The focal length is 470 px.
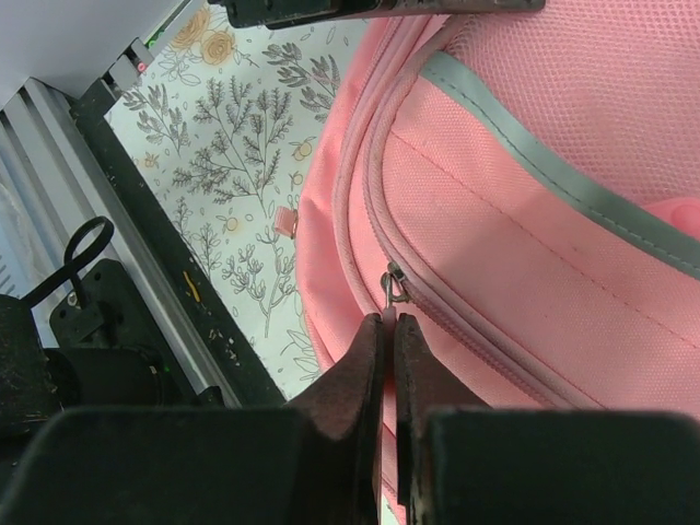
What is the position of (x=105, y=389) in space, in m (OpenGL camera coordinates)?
(-0.134, -0.071, -0.272)

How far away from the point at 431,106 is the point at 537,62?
36mm

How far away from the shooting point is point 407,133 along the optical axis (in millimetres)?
163

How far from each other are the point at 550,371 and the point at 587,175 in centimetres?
6.1

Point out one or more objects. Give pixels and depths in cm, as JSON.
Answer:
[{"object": "grey reflective strip", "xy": [603, 207], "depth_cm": 13.1}, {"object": "zip", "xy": [470, 333], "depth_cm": 15.0}]

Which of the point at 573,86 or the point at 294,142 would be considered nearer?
the point at 573,86

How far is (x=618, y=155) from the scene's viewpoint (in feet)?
0.428

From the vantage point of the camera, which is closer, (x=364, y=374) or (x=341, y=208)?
(x=364, y=374)

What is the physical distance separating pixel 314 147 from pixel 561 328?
210mm

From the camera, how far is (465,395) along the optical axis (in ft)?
0.273

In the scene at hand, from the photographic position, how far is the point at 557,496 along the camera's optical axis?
0.096 ft

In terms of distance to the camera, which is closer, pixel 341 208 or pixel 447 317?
pixel 447 317

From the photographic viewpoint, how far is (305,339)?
0.926 ft

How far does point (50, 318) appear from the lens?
0.364m

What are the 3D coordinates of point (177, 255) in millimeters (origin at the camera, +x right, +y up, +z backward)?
(-122, 5, -350)

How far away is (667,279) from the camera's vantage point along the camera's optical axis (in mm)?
124

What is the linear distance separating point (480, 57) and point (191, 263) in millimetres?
255

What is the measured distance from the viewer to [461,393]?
0.275ft
